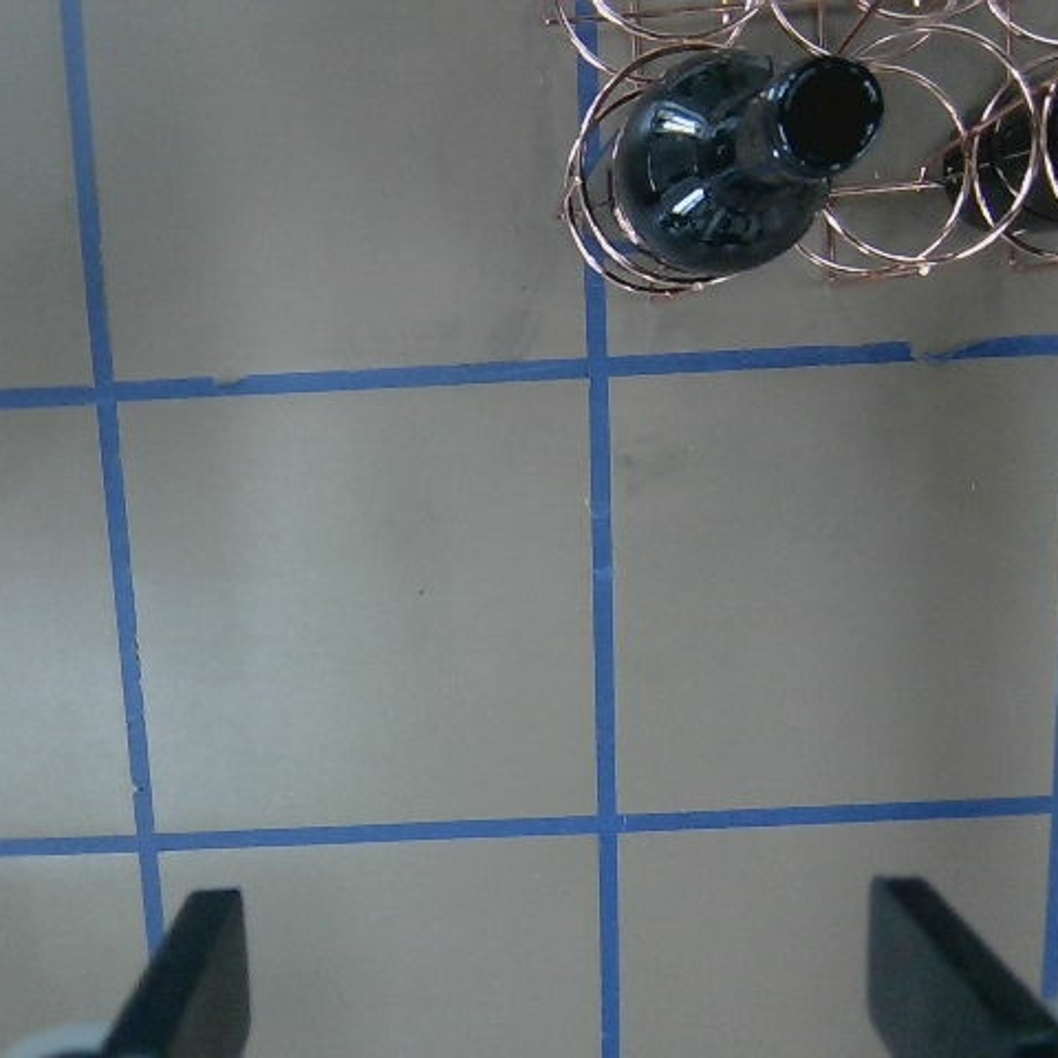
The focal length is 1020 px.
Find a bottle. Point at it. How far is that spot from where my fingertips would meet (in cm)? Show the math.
Where the fingertips would meet: pixel (551, 905), depth ≈ 16.0 cm
Bottle: pixel (730, 153), depth ≈ 28.9 cm
Forward = object depth - fingertip depth = 28.9 - 16.0 = 12.9 cm
Right of the fingertips ≈ 5.9 cm
Down from the fingertips ≈ -16.5 cm
Total distance = √(forward² + right² + down²) = √(12.9² + 5.9² + (-16.5)²) = 21.8 cm
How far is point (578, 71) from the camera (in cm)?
47.6
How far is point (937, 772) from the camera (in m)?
0.527
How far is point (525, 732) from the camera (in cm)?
52.6
